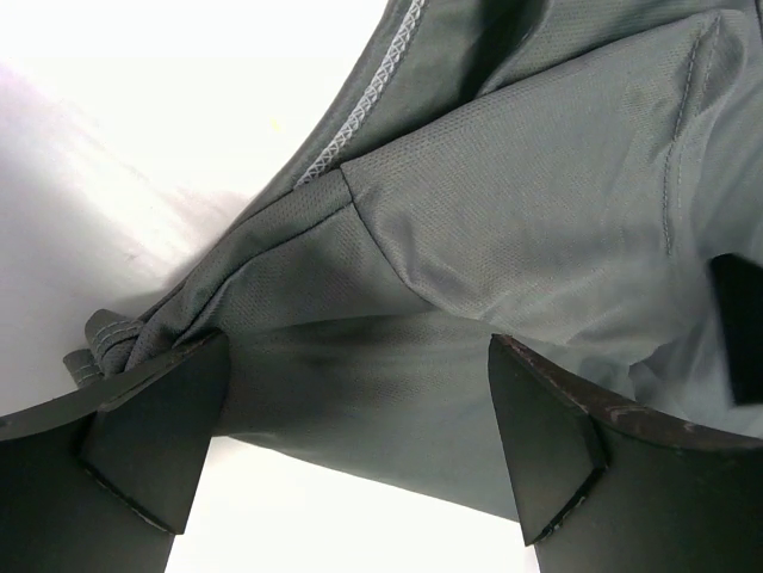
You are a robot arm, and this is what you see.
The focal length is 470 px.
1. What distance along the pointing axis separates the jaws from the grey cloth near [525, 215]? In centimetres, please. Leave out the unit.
6.1
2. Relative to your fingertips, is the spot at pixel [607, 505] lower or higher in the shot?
lower
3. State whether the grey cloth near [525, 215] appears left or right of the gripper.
right
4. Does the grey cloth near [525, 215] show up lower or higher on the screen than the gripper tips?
higher
